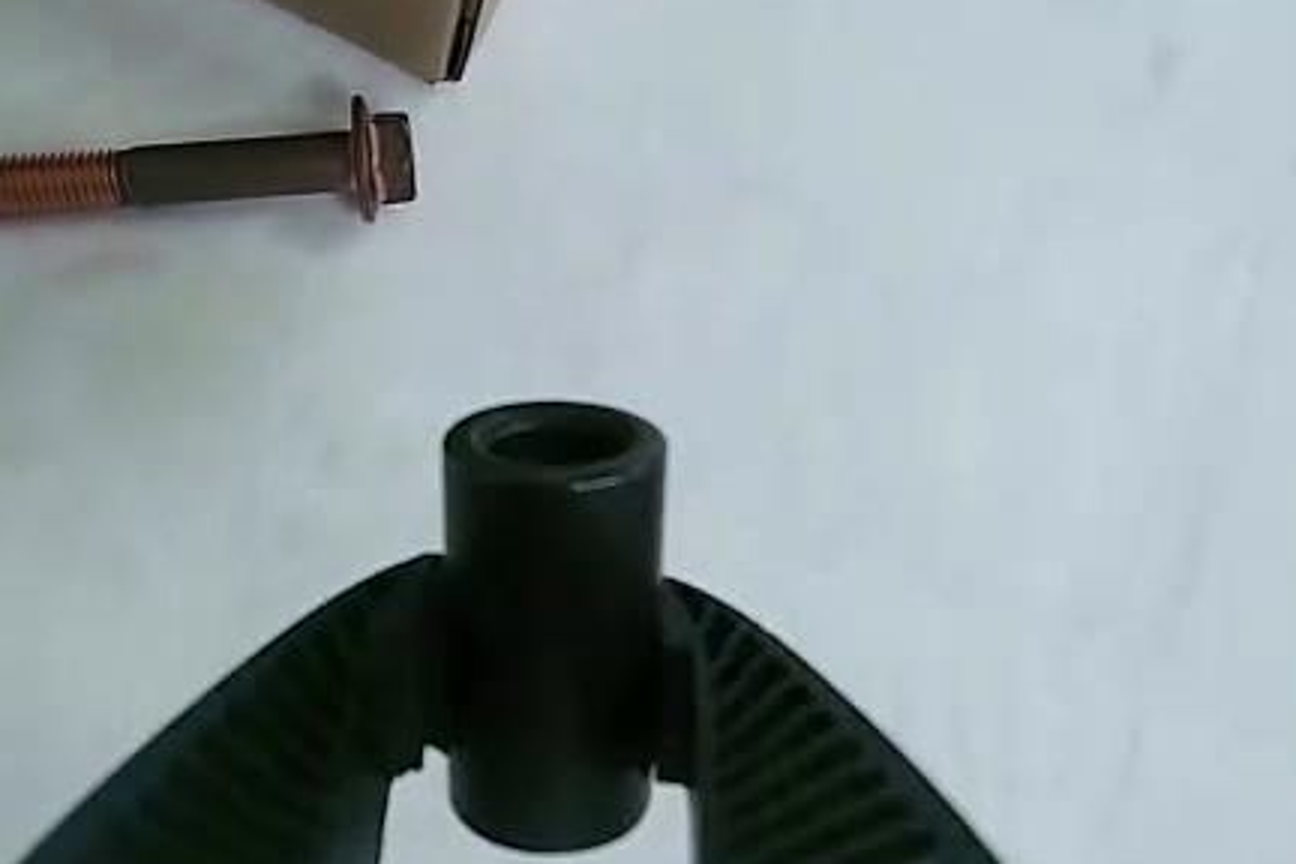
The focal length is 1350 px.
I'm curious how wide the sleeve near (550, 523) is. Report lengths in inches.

0.9 inches

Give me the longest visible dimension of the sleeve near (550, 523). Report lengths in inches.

1.7 inches

